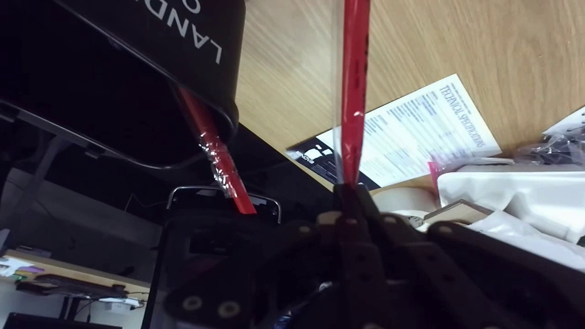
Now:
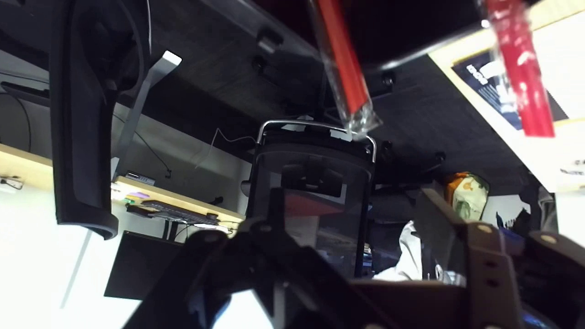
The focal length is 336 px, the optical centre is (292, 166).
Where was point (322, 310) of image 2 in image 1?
on the gripper
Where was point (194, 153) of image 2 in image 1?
[105, 220]
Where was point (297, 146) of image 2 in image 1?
[207, 211]
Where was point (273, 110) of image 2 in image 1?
[190, 175]
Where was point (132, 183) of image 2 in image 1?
[24, 256]
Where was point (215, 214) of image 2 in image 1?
[122, 286]
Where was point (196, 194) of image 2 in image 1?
[103, 265]
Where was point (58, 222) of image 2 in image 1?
out of view
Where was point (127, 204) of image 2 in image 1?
[17, 281]
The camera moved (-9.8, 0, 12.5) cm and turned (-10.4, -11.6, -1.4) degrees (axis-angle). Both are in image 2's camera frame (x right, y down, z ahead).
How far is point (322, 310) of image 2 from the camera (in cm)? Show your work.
Match in image 1: it moves with the camera, so can't triangulate
Depth by eye ~ 7.7 cm
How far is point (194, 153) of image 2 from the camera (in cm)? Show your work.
Match in image 1: (105, 220)
Lens distortion: small
With the camera's turn undone = (105, 220) rotated by (10.4, 11.6, 1.4) degrees = (187, 153)
Disparity in x = 187 - 194 = -7 px, too small to triangulate
Depth by eye ~ 271.2 cm
